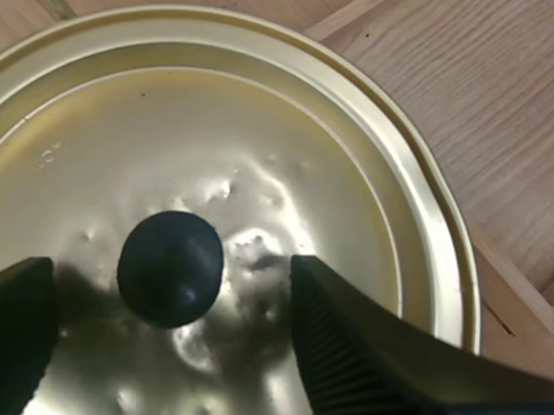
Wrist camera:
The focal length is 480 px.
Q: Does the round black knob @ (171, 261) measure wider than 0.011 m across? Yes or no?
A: Yes.
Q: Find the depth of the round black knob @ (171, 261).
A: 103 mm.
